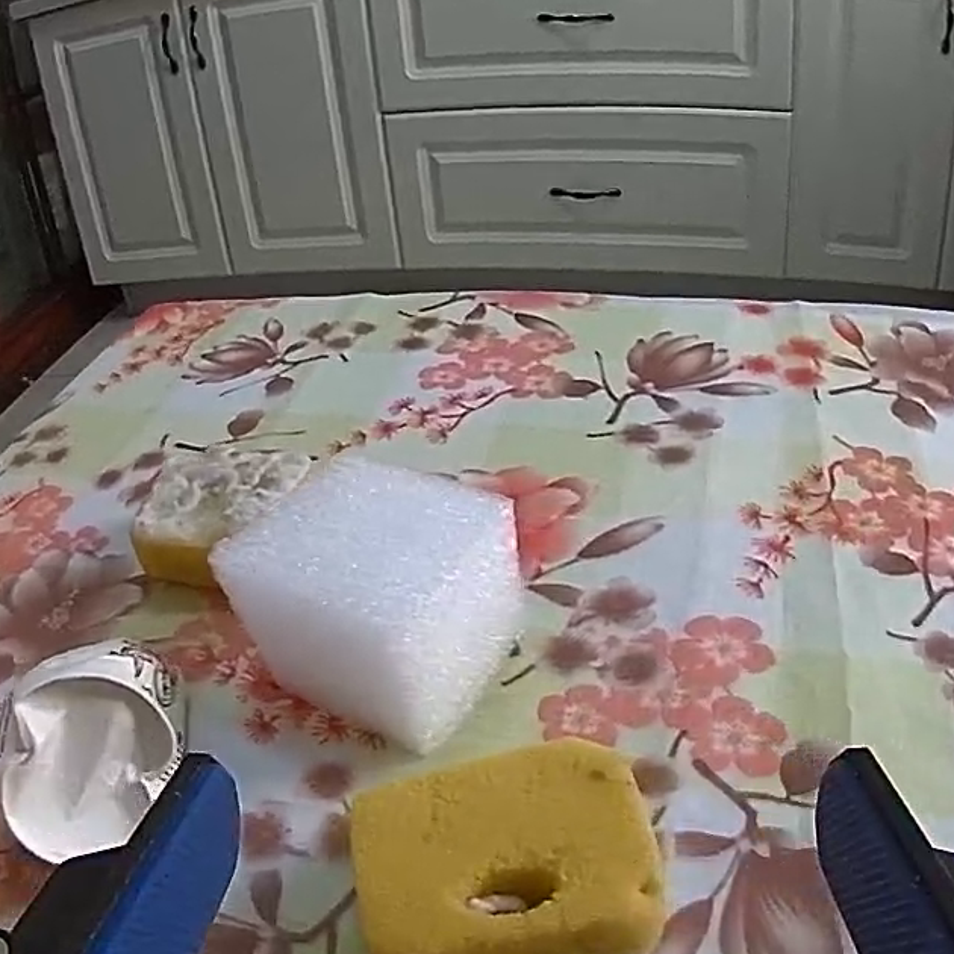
[request] In this gripper camera view, is the white foam block @ column 374, row 588 narrow enough to fit between fingers that open to 20cm?
A: No
B: Yes
[reply] B
[request] Relative to the yellow sponge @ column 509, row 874, is the white foam block @ column 374, row 588 up or down in the image?
A: up
B: down
[reply] A
